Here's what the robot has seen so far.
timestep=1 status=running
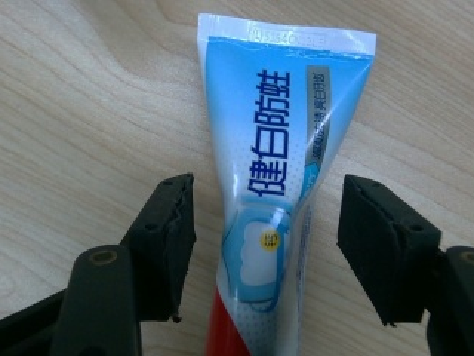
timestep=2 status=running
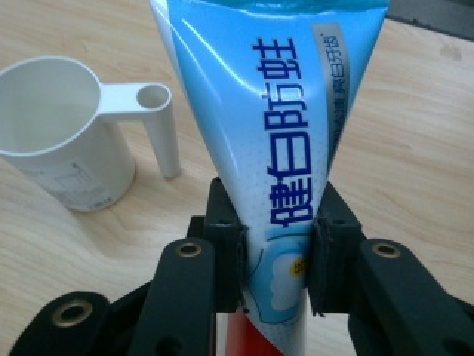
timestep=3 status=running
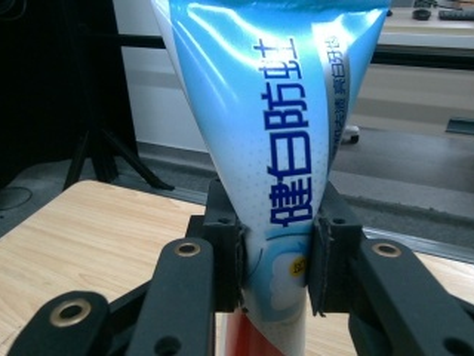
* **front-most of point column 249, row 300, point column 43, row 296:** Point column 249, row 300.
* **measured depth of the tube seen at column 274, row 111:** 0.073 metres.
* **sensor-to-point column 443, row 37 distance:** 1.058 metres.
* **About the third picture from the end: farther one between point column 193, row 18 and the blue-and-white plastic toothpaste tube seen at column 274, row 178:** Point column 193, row 18.
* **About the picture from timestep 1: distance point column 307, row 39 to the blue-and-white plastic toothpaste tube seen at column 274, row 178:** 0.041 metres.
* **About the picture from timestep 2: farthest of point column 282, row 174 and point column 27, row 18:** Point column 27, row 18.
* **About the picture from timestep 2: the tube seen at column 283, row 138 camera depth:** 0.074 metres.
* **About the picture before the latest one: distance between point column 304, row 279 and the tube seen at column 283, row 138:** 0.039 metres.
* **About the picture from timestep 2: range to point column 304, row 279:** 0.086 metres.
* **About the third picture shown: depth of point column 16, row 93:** 1.287 metres.
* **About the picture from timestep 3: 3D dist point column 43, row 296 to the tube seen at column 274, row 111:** 0.428 metres.
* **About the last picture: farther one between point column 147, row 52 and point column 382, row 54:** Point column 147, row 52.
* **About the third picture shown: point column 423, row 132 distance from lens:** 1.353 metres.
